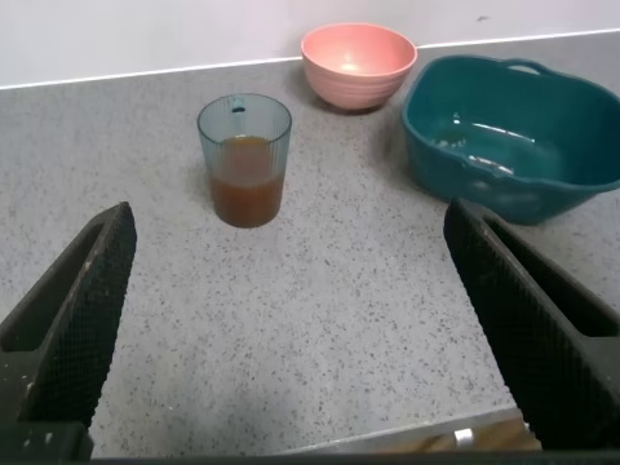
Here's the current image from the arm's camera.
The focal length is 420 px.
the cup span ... 0.130m.
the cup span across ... 0.075m.
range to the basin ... 0.512m.
